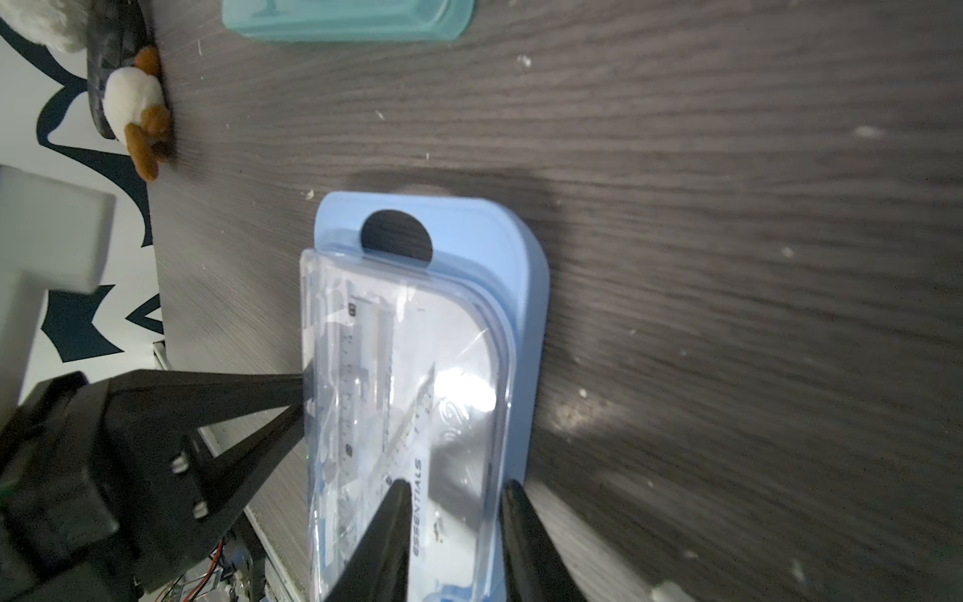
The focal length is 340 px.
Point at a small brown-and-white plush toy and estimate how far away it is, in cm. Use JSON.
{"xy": [135, 111], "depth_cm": 30.5}
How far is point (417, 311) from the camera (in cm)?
9.6
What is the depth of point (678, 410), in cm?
7.8
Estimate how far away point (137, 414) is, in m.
0.117
